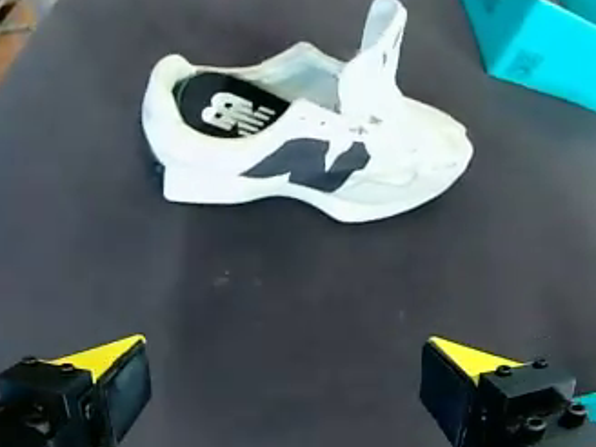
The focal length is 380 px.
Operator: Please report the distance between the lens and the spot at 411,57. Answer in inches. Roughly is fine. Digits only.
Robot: 17
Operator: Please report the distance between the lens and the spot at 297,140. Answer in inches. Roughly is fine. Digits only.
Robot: 10
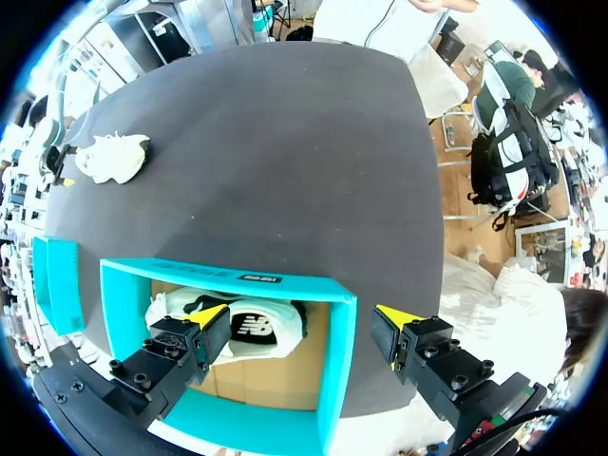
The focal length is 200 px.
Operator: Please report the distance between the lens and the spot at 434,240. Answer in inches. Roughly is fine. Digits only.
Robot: 13
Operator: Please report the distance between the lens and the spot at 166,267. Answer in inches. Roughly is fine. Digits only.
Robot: 10
